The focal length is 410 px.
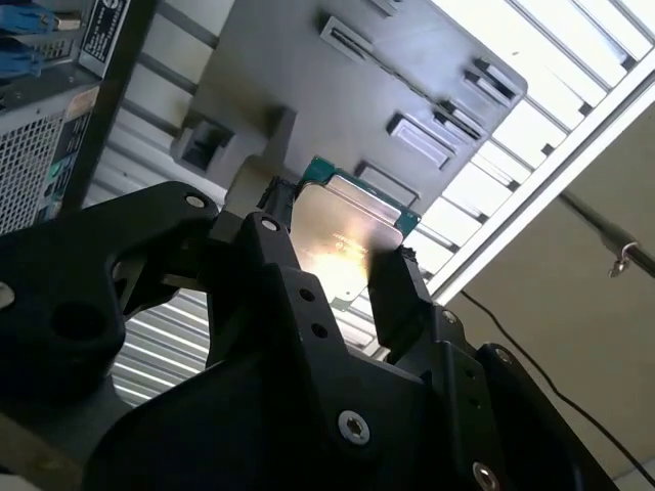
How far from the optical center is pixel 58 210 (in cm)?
34.4

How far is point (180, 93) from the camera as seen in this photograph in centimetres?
31.8

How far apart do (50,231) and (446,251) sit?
36.8cm

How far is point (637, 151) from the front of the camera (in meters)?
1.193

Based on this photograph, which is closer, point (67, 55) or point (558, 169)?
point (67, 55)

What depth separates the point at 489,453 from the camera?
71 mm

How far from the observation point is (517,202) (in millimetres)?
372

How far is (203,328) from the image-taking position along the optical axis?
453 mm

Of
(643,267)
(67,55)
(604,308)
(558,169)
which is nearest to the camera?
(67,55)

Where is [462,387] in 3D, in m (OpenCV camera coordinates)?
(0.029, 0.030, 0.085)

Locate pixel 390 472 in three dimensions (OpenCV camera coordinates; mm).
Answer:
(10, 37, 65)

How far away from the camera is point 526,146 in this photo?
345 mm

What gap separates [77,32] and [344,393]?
0.308 m

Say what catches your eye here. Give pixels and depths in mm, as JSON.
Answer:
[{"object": "cpu", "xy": [344, 230], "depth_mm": 141}]

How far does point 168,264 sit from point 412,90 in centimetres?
27.0

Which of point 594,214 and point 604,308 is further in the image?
point 604,308

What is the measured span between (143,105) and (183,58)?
0.052 metres

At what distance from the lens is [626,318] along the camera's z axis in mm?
1540
